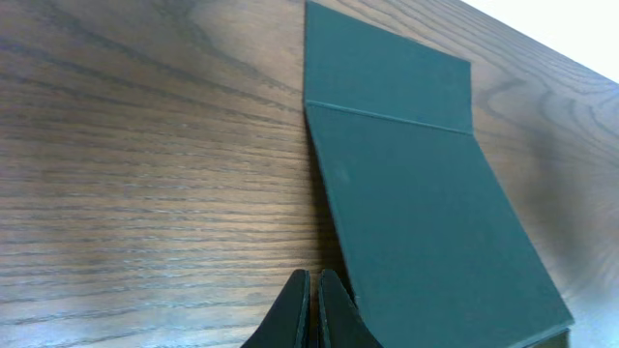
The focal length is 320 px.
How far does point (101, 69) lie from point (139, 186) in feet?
0.21

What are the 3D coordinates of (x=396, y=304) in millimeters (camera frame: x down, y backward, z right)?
(71, -172, 46)

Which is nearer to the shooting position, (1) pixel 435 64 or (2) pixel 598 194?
(1) pixel 435 64

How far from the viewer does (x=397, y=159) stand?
0.24m

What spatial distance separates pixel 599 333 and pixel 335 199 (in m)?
0.54

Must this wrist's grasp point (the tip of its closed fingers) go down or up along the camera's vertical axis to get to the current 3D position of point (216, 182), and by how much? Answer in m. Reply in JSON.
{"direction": "up", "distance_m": 0.029}

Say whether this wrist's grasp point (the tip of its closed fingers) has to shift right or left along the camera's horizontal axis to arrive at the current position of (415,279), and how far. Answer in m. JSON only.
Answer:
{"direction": "right", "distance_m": 0.062}

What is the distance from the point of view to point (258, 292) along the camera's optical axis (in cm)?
19.9

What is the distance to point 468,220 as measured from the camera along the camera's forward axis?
9.54 inches

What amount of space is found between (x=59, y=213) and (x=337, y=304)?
0.496 ft

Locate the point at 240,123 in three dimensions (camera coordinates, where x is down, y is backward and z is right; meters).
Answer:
(-0.033, -0.199, -0.046)

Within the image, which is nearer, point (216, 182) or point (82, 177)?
point (82, 177)

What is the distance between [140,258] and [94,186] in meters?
0.04

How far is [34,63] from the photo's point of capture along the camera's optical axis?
0.15 metres

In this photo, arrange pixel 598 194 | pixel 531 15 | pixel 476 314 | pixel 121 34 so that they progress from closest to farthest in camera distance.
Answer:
pixel 121 34 < pixel 476 314 < pixel 531 15 < pixel 598 194

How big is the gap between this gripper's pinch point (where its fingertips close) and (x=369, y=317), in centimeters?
8.2

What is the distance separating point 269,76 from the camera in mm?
211

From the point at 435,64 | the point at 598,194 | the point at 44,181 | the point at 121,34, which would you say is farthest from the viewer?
the point at 598,194

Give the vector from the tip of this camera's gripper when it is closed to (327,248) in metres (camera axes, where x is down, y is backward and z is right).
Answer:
(0.020, -0.132, 0.012)

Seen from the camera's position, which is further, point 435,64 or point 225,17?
point 435,64

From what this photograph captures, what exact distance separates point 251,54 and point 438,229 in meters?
0.17

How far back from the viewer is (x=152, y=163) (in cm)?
17.2

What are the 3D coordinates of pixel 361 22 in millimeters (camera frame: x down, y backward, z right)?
(-125, -256, 40)

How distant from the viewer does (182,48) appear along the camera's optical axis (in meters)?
0.18

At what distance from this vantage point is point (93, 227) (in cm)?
15.6

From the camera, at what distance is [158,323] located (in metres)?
0.17

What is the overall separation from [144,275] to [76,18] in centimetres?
13.7
